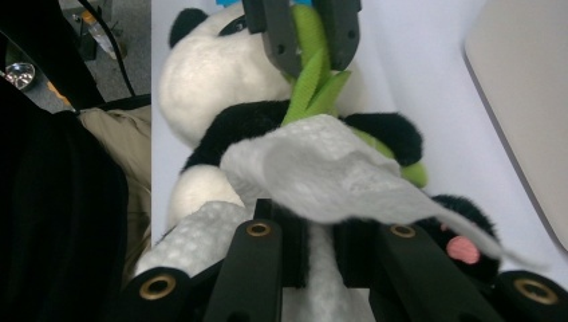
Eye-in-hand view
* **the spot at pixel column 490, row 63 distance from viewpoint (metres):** 0.262
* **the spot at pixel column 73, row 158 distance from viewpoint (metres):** 0.328
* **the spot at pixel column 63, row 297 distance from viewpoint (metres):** 0.281
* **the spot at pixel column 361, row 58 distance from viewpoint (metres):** 0.307
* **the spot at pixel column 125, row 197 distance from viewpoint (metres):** 0.362
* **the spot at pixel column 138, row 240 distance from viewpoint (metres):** 0.360
